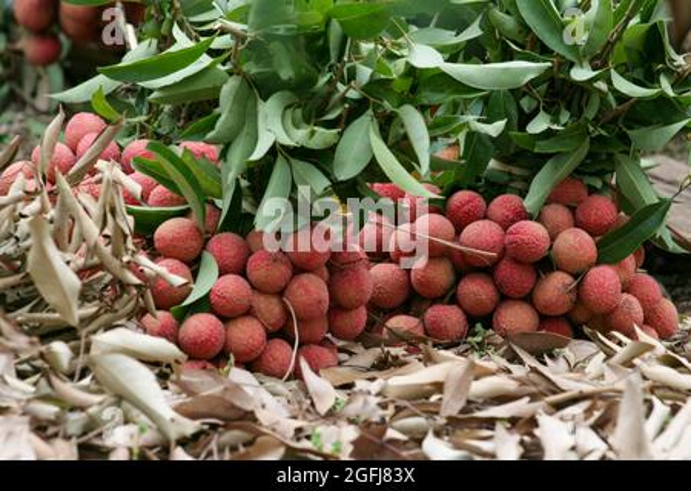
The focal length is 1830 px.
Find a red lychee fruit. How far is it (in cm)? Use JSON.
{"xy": [601, 289], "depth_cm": 128.4}
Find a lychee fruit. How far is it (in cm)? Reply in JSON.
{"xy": [555, 293], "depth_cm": 128.7}
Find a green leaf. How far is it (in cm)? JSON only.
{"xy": [155, 65], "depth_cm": 117.6}
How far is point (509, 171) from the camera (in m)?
1.335
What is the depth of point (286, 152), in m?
1.207
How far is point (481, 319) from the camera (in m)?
1.328
